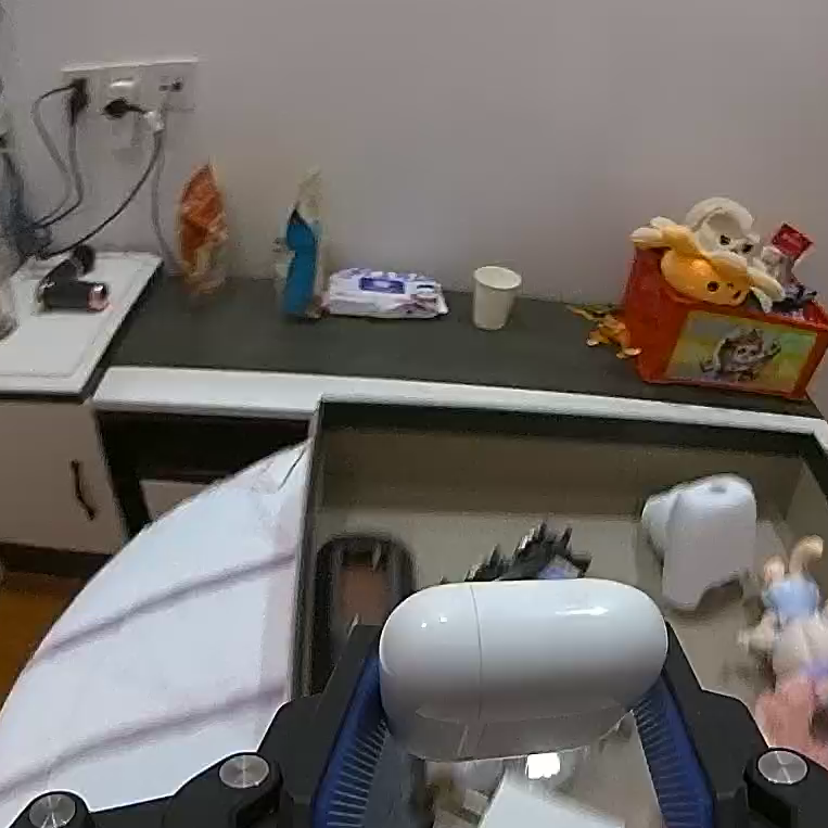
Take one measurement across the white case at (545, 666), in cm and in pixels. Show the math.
Real span ≈ 4.3 cm
Opposite edges: (381, 676), (663, 660)
Apparent span = √((663 - 381)² + (676 - 660)²) = 282 px
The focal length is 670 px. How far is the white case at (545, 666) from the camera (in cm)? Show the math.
Depth = focal length × real span / apparent span = 670 × 4.3 / 282 = 10.2 cm
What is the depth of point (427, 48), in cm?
86.9
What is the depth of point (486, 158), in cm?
101.0
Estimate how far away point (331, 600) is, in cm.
27.4
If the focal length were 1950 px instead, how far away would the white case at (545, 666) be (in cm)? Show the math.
Depth = focal length × real span / apparent span = 1950 × 4.3 / 282 = 29.7 cm
